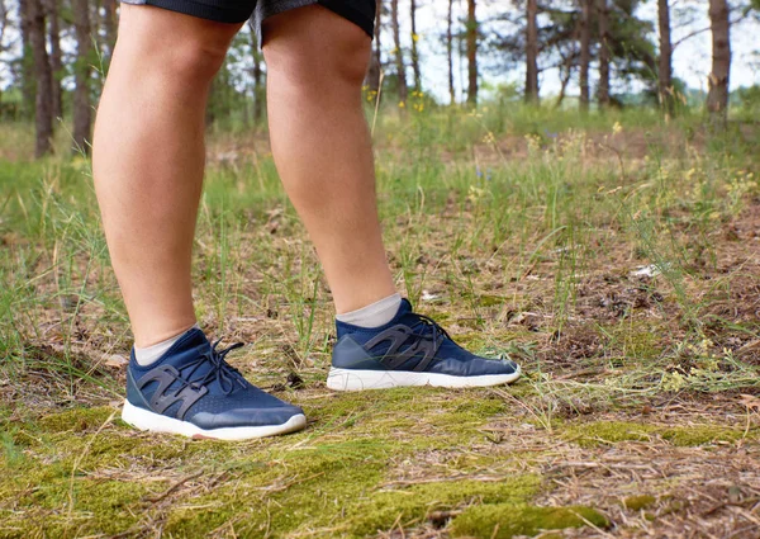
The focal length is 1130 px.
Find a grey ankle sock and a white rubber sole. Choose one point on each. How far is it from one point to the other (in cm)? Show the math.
Grey ankle sock: at (373, 312), depth ~ 165.1 cm
White rubber sole: at (408, 379), depth ~ 166.4 cm
Difference in the image plane ~ 11.2 cm
Depth difference = 166.4 - 165.1 = 1.3 cm
Distance = sqrt(difference in the image plane**2 + depth difference**2) = sqrt(11.2**2 + 1.3**2) = 11.3 cm
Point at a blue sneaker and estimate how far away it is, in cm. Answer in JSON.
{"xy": [411, 358], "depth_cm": 165.6}
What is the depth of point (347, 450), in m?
1.33
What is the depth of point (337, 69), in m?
1.57
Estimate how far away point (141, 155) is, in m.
1.41
